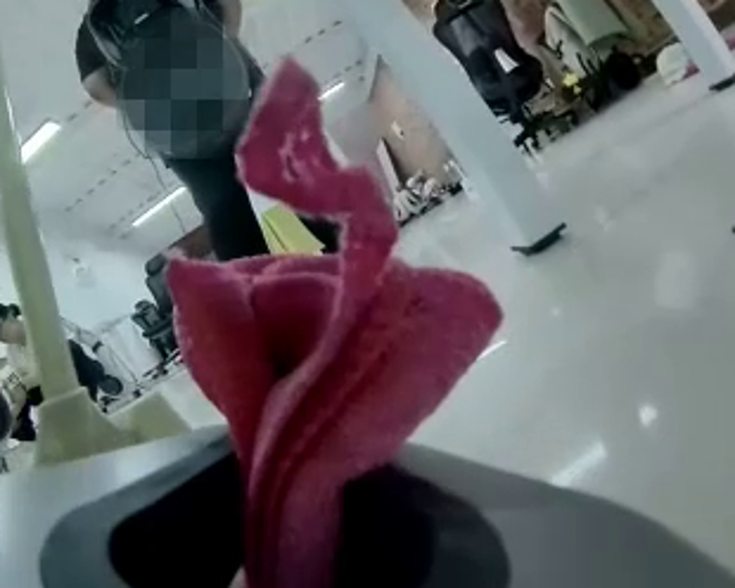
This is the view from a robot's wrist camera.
**Question:** Compute the norm of the vector from the point at (53, 169) to the point at (494, 361). Measure in m.
**Answer:** 5.025

**Question:** Find the depth of the point at (494, 361). Measure in m.
**Answer:** 0.263

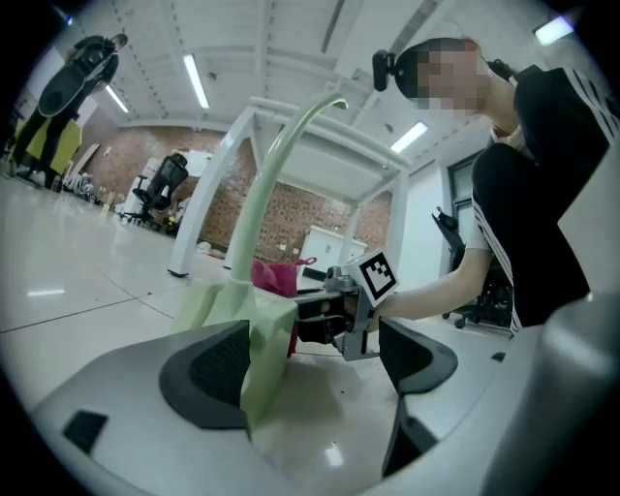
**Question:** Compute the norm of the vector from the point at (204, 289) to the point at (411, 264). Measure in m.
**Answer:** 2.922

**Question:** Find the depth of the point at (363, 278). Measure in m.
**Answer:** 0.183

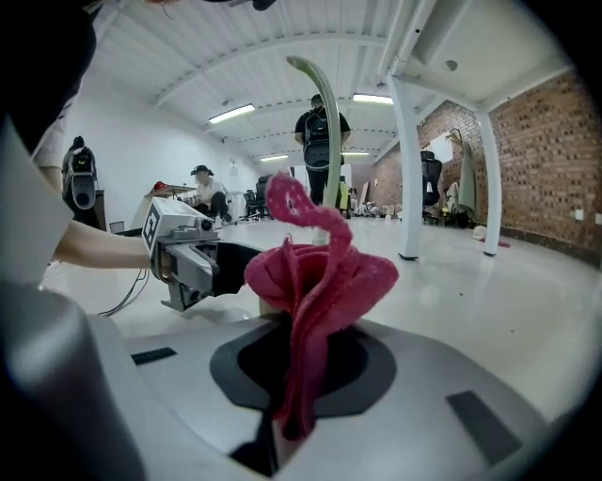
**Question:** Compute the norm of the vector from the point at (320, 308) to the point at (363, 149). Measure in m.
**Answer:** 6.715

**Question:** Find the depth of the point at (363, 149). Measure in m.
**Answer:** 5.037

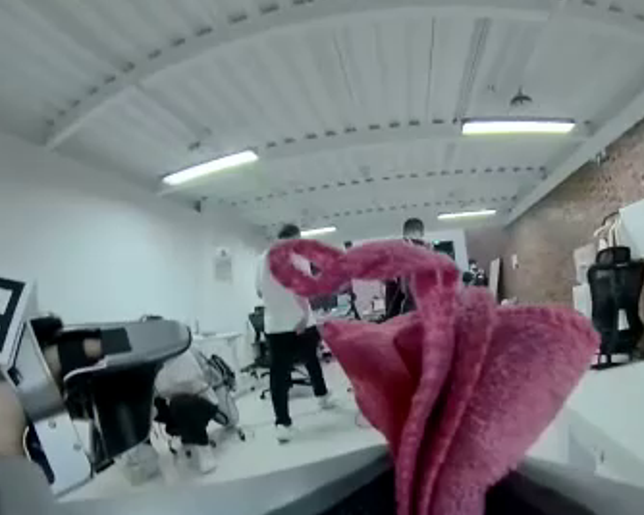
**Question:** Compute the norm of the vector from the point at (633, 159) to the point at (515, 203). Measure in m.
**Answer:** 3.435

**Question:** Find the depth of the point at (515, 203). Measure in m.
**Answer:** 5.098

